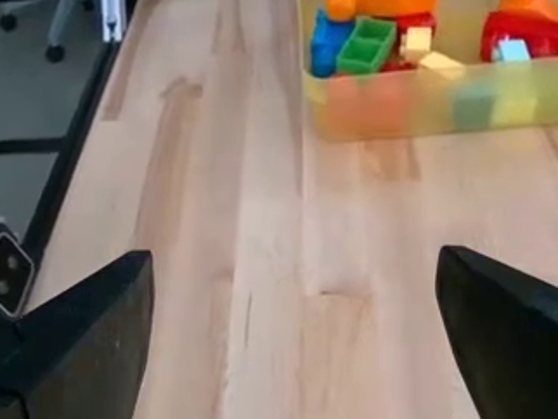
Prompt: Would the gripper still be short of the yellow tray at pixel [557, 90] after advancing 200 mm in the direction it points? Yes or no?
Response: yes

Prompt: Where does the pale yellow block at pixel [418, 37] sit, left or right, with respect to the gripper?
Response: right

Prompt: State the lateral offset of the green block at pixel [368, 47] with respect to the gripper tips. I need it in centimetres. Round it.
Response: right 8 cm

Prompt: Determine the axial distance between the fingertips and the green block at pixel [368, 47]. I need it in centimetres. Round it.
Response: ~38 cm

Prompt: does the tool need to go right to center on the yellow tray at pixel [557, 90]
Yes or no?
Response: yes

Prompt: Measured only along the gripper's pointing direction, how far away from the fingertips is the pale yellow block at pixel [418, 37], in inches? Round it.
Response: ~15 in

